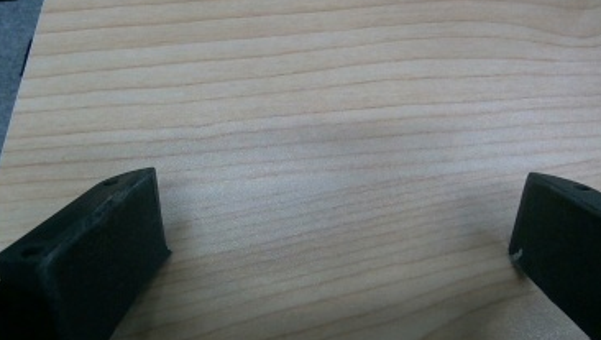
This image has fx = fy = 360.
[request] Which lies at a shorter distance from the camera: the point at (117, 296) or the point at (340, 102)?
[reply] The point at (117, 296).
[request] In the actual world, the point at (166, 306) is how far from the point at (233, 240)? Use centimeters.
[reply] 2.3 cm.
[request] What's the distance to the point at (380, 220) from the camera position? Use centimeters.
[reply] 9.9 cm.
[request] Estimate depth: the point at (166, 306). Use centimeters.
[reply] 9.0 cm.
